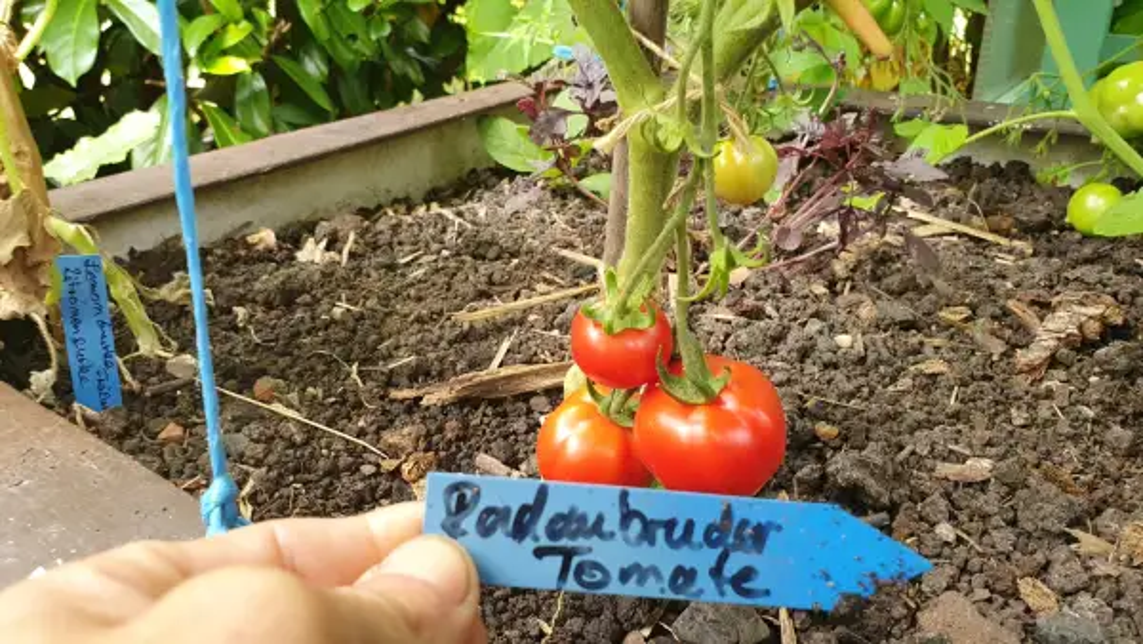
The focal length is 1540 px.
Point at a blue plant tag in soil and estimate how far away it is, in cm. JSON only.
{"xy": [661, 542], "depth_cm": 43.3}
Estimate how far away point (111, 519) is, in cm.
52.4
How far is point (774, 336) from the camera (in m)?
0.728
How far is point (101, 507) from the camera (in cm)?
53.1
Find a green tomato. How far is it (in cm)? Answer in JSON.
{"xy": [743, 170], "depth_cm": 73.4}
